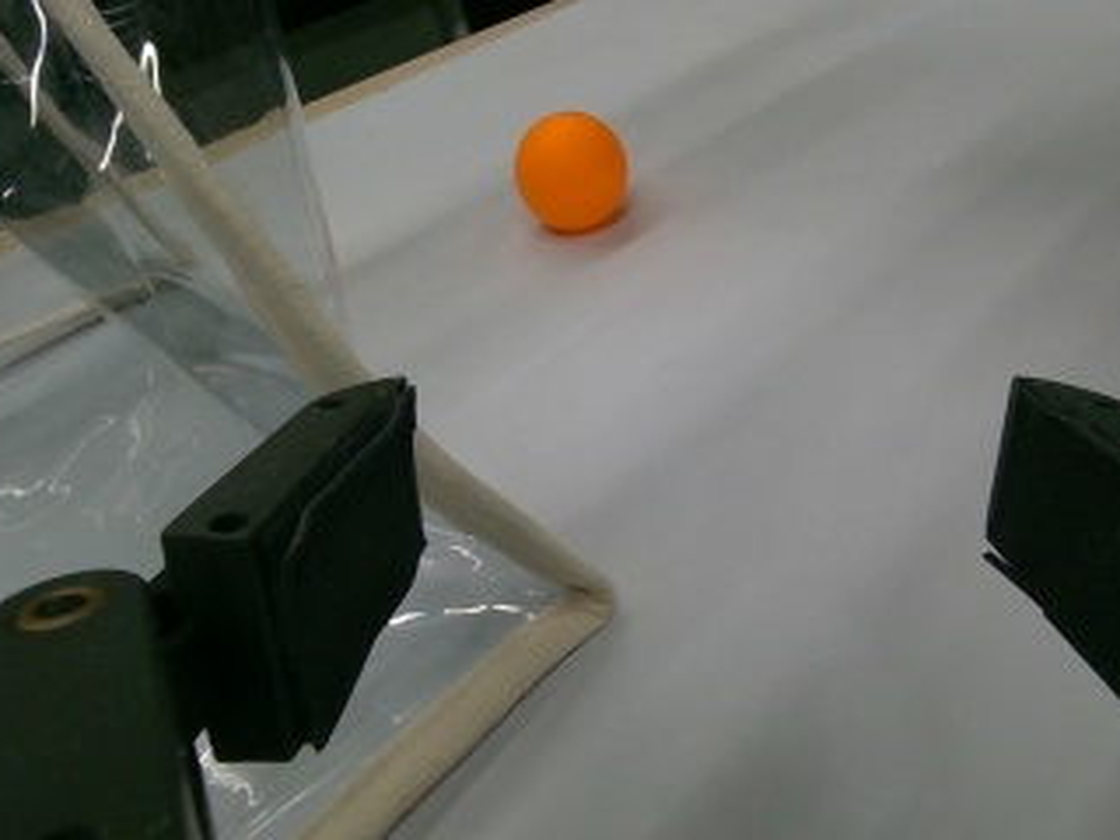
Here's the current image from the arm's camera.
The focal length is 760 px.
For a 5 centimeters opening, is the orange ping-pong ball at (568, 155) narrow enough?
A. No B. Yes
B
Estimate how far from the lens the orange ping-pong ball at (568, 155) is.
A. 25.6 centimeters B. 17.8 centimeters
A
